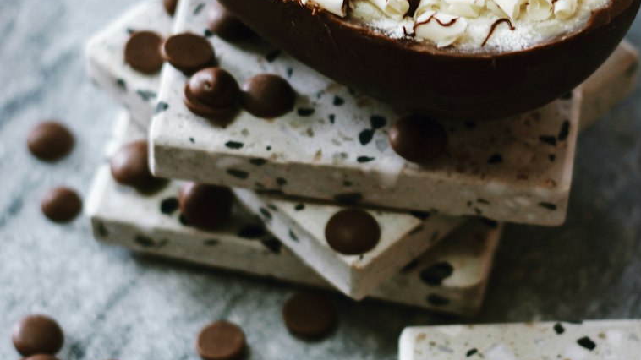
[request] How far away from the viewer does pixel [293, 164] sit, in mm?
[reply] 399
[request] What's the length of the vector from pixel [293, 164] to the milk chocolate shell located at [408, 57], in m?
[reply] 0.042
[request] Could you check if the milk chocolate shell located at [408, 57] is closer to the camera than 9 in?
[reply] No.
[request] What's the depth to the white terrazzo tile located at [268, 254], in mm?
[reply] 419
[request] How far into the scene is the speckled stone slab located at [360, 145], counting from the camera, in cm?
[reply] 40.0
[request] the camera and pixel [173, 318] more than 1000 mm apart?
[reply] No.
